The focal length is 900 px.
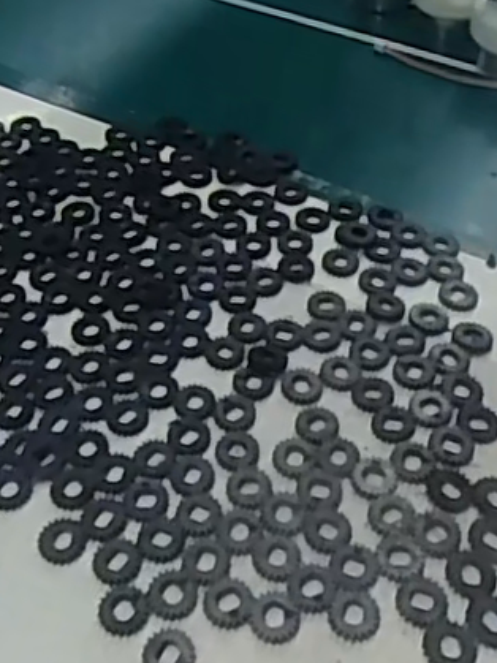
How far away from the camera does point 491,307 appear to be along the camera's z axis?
0.250 meters

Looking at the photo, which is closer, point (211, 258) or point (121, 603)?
point (121, 603)

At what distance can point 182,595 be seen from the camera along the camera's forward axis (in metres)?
0.199

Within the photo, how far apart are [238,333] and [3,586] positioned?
0.284ft

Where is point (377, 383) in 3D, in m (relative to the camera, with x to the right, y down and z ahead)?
(0.033, 0.013, 0.234)

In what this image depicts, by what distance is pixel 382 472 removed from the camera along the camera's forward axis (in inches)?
8.51

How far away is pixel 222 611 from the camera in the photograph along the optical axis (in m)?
0.196

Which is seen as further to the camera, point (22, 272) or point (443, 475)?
point (22, 272)

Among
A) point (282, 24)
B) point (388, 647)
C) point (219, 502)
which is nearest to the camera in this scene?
point (388, 647)

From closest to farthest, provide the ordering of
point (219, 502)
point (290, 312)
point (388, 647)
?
1. point (388, 647)
2. point (219, 502)
3. point (290, 312)

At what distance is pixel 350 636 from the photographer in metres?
0.193

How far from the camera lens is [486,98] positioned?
321 millimetres

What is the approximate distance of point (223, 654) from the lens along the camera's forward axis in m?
0.191

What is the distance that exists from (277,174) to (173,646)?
0.153 m

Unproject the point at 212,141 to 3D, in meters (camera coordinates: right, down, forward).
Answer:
(-0.012, -0.065, 0.300)

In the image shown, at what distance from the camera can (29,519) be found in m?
0.210

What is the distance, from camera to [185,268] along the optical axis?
26.1 centimetres

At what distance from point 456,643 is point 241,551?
0.158 ft

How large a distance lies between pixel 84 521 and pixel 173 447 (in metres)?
0.028

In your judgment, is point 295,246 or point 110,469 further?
point 295,246

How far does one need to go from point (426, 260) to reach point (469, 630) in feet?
0.352

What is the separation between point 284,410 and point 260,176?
3.62 inches

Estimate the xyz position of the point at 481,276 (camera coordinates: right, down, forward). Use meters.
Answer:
(0.067, -0.016, 0.258)
